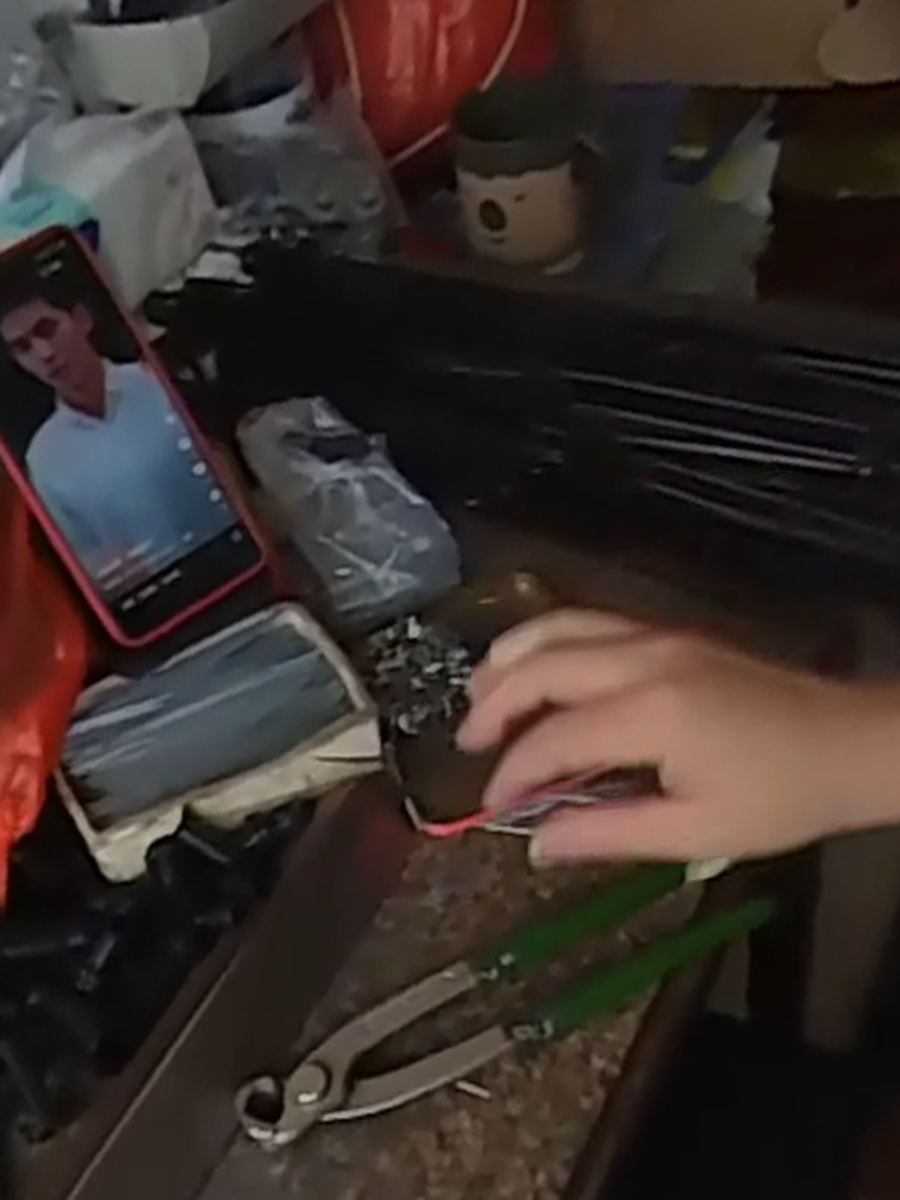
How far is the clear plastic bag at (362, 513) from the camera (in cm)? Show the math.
Edges: (291, 399), (412, 612)
Real size: about 11.3 cm
Size in the image = sqrt((412 - 291)^2 + (612 - 399)^2) = 245 px
Focal length: about 1380 px
Depth = focal length * real size / size in the image = 1380 * 11.3 / 245 = 63.6 cm
